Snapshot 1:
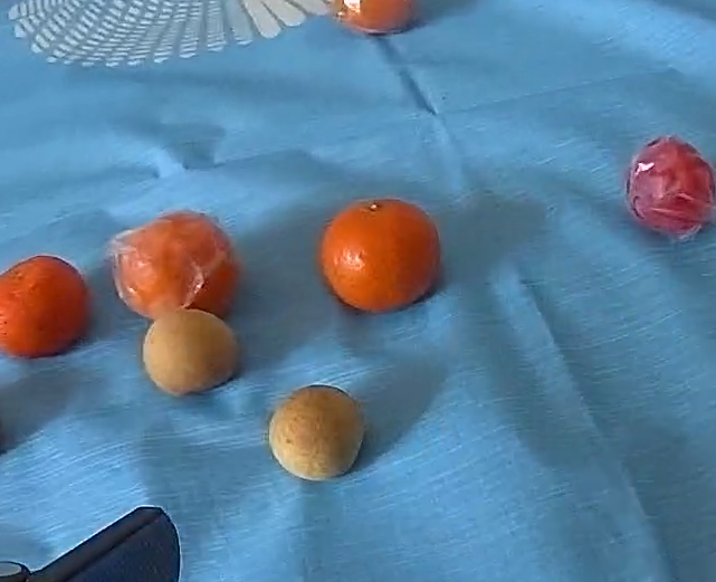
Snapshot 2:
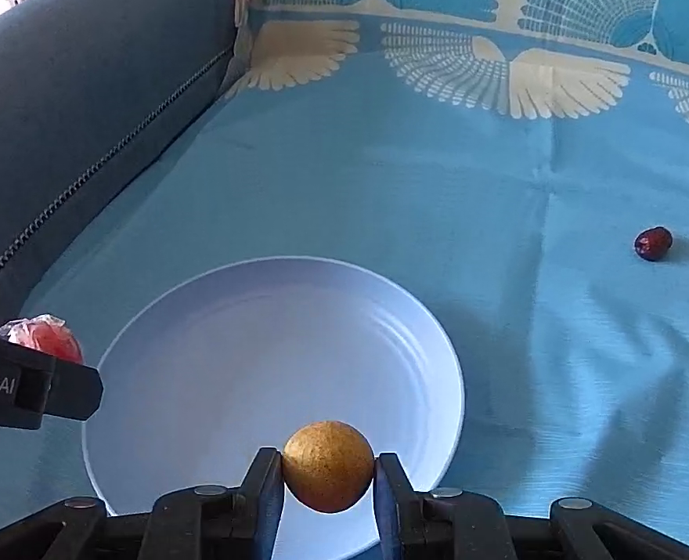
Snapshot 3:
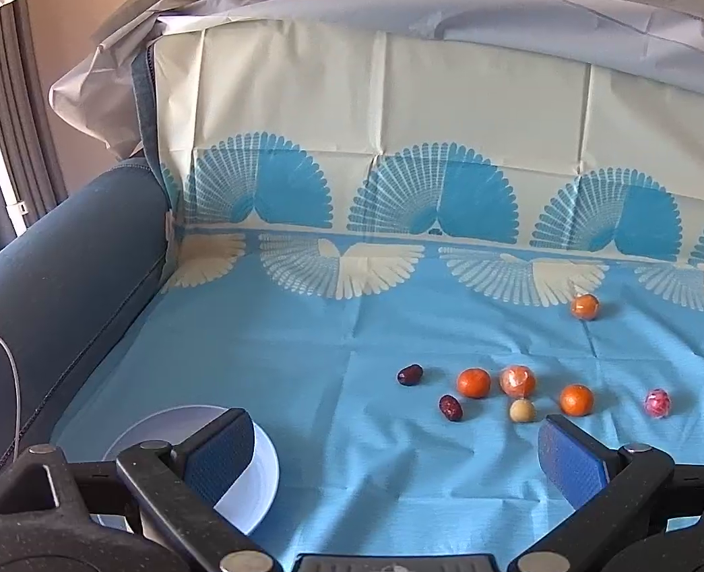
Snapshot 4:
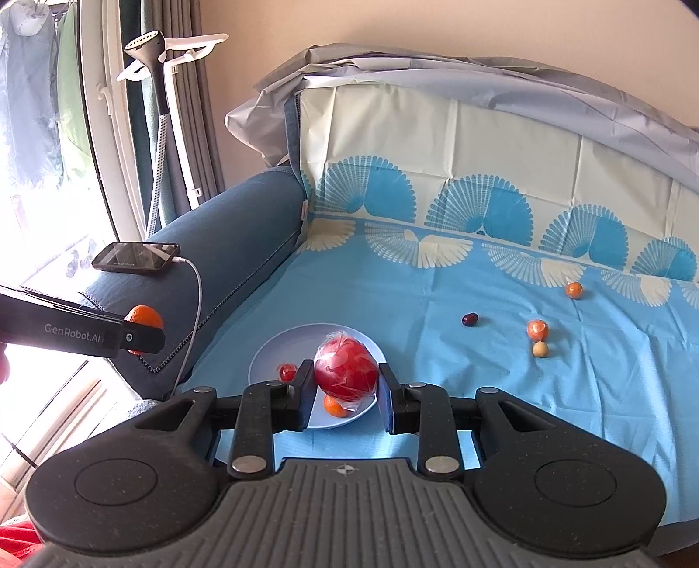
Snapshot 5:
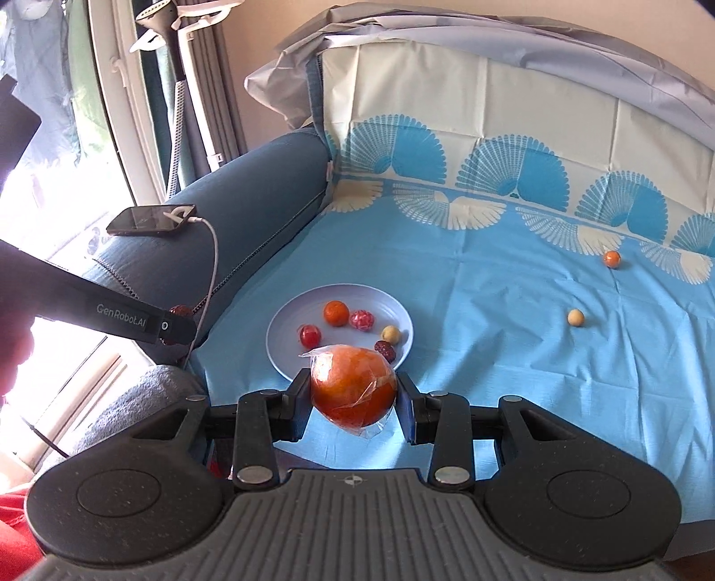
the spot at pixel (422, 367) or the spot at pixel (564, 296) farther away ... The spot at pixel (564, 296)
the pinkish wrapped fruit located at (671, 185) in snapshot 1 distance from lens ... 25.3 cm
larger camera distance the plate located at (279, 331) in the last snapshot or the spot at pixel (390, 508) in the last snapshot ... The plate located at (279, 331) in the last snapshot
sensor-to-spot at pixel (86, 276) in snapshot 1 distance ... 30.1 cm
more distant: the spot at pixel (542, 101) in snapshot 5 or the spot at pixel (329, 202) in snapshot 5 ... The spot at pixel (329, 202) in snapshot 5
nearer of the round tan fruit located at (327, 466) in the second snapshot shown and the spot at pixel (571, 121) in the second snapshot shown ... The round tan fruit located at (327, 466) in the second snapshot shown
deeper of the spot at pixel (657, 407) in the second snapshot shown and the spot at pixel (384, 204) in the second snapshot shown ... The spot at pixel (384, 204) in the second snapshot shown
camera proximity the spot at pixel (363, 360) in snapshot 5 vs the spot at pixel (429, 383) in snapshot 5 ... The spot at pixel (363, 360) in snapshot 5
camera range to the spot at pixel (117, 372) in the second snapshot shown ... 31.1 cm
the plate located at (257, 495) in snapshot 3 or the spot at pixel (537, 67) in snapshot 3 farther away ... The spot at pixel (537, 67) in snapshot 3
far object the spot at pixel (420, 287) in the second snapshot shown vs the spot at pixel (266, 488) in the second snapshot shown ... The spot at pixel (420, 287) in the second snapshot shown
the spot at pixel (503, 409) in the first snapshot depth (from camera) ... 22.8 cm
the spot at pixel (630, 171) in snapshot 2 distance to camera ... 44.0 cm
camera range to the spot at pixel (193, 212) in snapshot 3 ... 84.5 cm
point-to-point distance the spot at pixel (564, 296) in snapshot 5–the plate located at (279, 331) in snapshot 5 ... 46.1 cm
